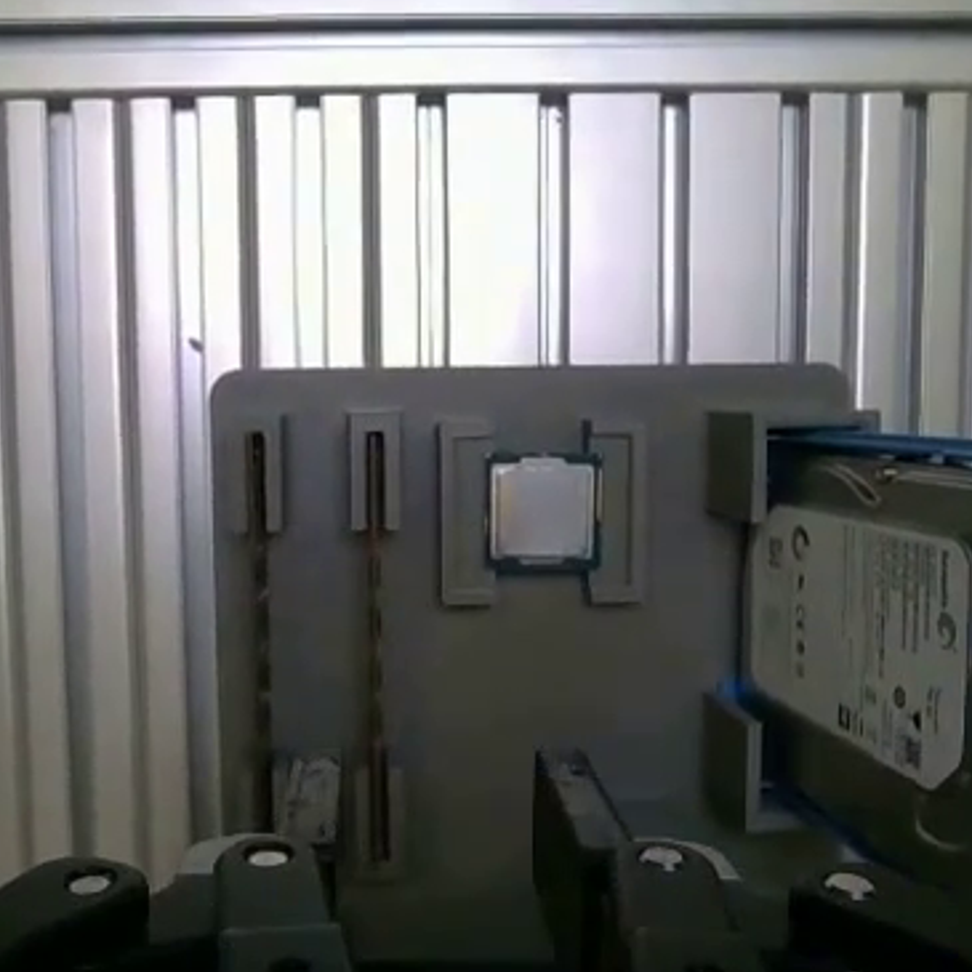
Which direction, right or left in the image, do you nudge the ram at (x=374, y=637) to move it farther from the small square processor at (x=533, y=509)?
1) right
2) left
2) left
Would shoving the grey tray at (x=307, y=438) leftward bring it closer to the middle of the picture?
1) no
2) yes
1) no
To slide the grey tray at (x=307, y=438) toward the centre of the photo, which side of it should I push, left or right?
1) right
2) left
2) left
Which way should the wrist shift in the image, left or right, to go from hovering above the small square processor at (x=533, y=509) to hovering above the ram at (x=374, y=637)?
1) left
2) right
1) left
